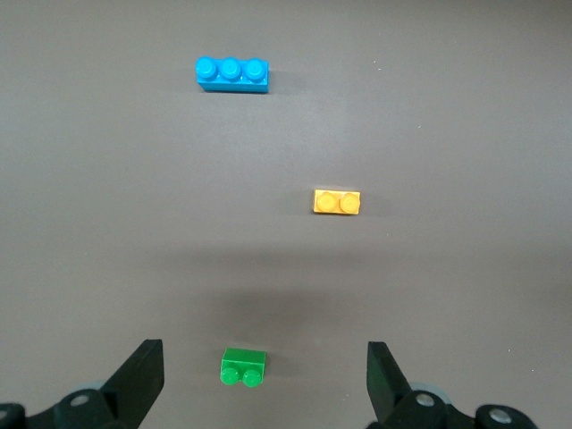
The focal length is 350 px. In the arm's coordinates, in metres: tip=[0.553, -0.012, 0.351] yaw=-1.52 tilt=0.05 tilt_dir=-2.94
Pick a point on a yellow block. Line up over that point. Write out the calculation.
Yellow block: pixel (328, 201)
Going straight down, the gripper lands at: (280, 228)
Offset right in the image ≈ 0.067 m
Offset up in the image ≈ 0.042 m
Image right, in the arm's axes = (cos(yaw), sin(yaw)) = (cos(-1.52), sin(-1.52)) = (0.051, -0.999)
Image up, in the arm's axes = (-sin(yaw), cos(yaw)) = (0.999, 0.051)
Move = offset right × image right + offset up × image up = 0.067 × (0.051, -0.999) + 0.042 × (0.999, 0.051) = (0.045, -0.065) m
New position = tip + move = (0.553, -0.012) + (0.045, -0.065) = (0.598, -0.077) m
Length of the move = √(0.045² + (-0.065)²) = 0.079 m
Lined up already (within 0.02 m)? 0.079 ≥ 0.02, so no
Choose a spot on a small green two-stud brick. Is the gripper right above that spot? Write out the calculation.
Small green two-stud brick: pixel (241, 364)
Going straight down, the gripper lands at: (280, 228)
Offset right in the image ≈ -0.059 m
Offset up in the image ≈ -0.192 m
Image right, in the arm's axes = (cos(yaw), sin(yaw)) = (cos(-1.52), sin(-1.52)) = (0.051, -0.999)
Image up, in the arm's axes = (-sin(yaw), cos(yaw)) = (0.999, 0.051)
Move = offset right × image right + offset up × image up = -0.059 × (0.051, -0.999) + (-0.192) × (0.999, 0.051) = (-0.195, 0.049) m
New position = tip + move = (0.553, -0.012) + (-0.195, 0.049) = (0.358, 0.037) m
Length of the move = √((-0.195)² + 0.049²) = 0.201 m
Lined up (within 0.02 m)? 0.201 ≥ 0.02, so no
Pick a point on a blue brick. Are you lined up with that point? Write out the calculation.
Blue brick: pixel (231, 75)
Going straight down, the gripper lands at: (280, 228)
Offset right in the image ≈ -0.060 m
Offset up in the image ≈ 0.208 m
Image right, in the arm's axes = (cos(yaw), sin(yaw)) = (cos(-1.52), sin(-1.52)) = (0.051, -0.999)
Image up, in the arm's axes = (-sin(yaw), cos(yaw)) = (0.999, 0.051)
Move = offset right × image right + offset up × image up = -0.060 × (0.051, -0.999) + 0.208 × (0.999, 0.051) = (0.205, 0.071) m
New position = tip + move = (0.553, -0.012) + (0.205, 0.071) = (0.758, 0.059) m
Length of the move = √(0.205² + 0.071²) = 0.217 m
Lined up (within 0.02 m)? 0.217 ≥ 0.02, so no
